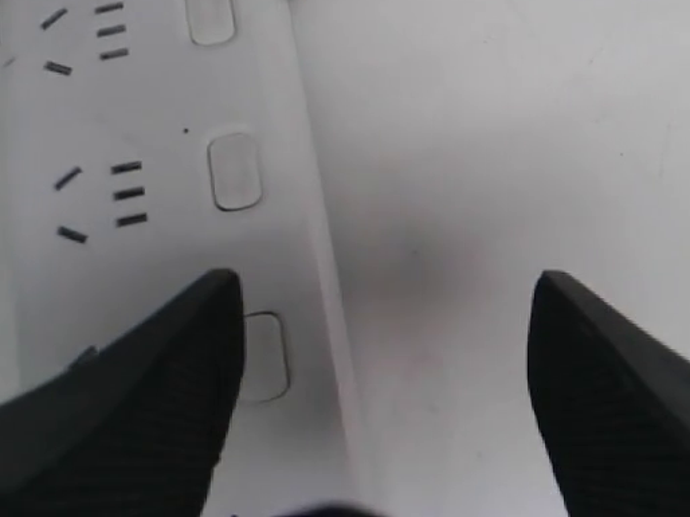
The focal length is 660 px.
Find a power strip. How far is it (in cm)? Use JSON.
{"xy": [165, 161], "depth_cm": 15.6}
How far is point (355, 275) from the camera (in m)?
0.172
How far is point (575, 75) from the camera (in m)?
0.179
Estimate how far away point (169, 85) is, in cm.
16.0
